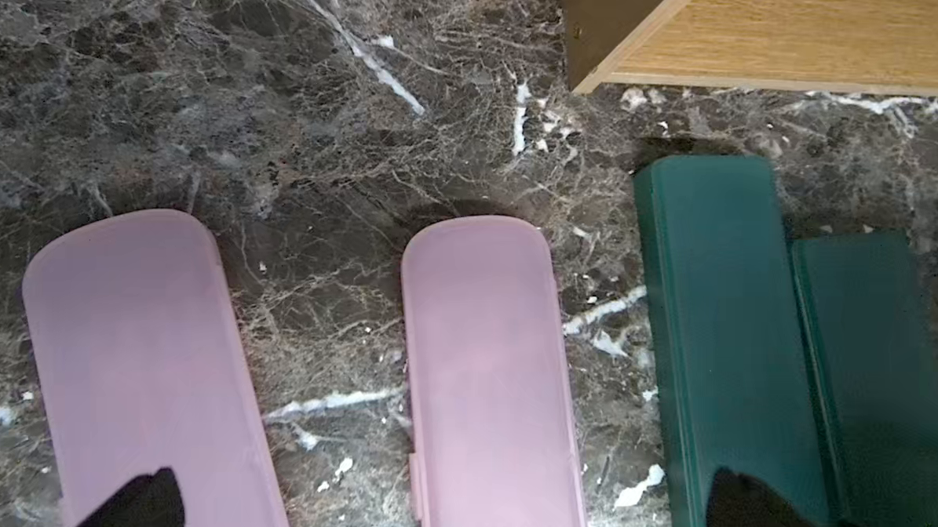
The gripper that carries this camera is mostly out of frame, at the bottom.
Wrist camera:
Only counting the approach direction, the green case near (x=731, y=363) is forward of the fingertip plane by 13.2 cm.
The outer pink case near (x=150, y=402) appears at a camera distance of 21.5 cm.
To line the gripper up with the green case near (x=731, y=363), it needs to move 13.4 cm right.
